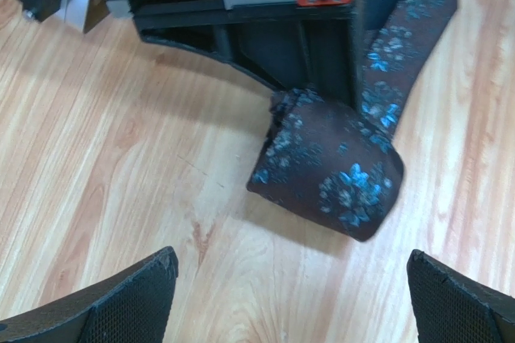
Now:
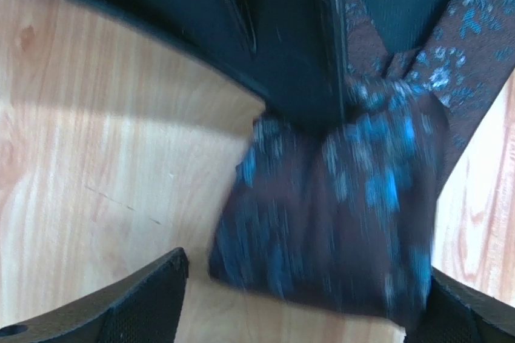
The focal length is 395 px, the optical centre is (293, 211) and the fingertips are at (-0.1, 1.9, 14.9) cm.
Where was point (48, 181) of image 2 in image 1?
[153, 148]
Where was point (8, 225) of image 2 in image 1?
[119, 173]
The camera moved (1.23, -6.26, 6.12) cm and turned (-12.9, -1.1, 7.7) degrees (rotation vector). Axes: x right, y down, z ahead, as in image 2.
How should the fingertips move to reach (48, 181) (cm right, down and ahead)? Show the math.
In image 1: (153, 148)
Lens distortion: small
With the camera's turn undone = (153, 148) rotated by (12.9, 1.1, -7.7) degrees = (140, 73)
Parallax in y = 73 - 181 = -108 px
Pixels from centre = 73 - 211 = -138 px
Depth = (focal length * move down - pixels from centre * move ahead) / parallax = (395 * (-6.26) - (-138) * 6.12) / (-108) = (-2472.7 - (-844.56)) / (-108) = -1628.14 / (-108) = 15.1 cm
Right of the camera = (x - centre x) * depth / focal length = (48 - 293) * 15.1 / 395 = -9.4 cm
Down from the camera = (y - centre y) * depth / focal length = (181 - 211) * 15.1 / 395 = -1.1 cm
From the fingertips = (right, down, depth) - fingertips = (-9.4, -1.1, 15.1) - (-0.1, 1.9, 14.9) = (-9.3, -3.0, 0.2) cm
Would closing now pinch that exact spot? no
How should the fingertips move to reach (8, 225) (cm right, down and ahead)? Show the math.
In image 1: (119, 173)
Lens distortion: small
With the camera's turn undone = (119, 173) rotated by (12.9, 1.1, -7.7) degrees = (111, 105)
Parallax in y = 105 - 225 = -120 px
Pixels from centre = 105 - 211 = -106 px
Depth = (focal length * move down - pixels from centre * move ahead) / parallax = (395 * (-6.26) - (-106) * 6.12) / (-120) = (-2472.7 - (-648.72)) / (-120) = -1823.98 / (-120) = 15.2 cm
Right of the camera = (x - centre x) * depth / focal length = (8 - 293) * 15.2 / 395 = -11.0 cm
Down from the camera = (y - centre y) * depth / focal length = (225 - 211) * 15.2 / 395 = 0.5 cm
From the fingertips = (right, down, depth) - fingertips = (-11.0, 0.5, 15.2) - (-0.1, 1.9, 14.9) = (-10.9, -1.4, 0.3) cm
Would closing now pinch that exact spot? no
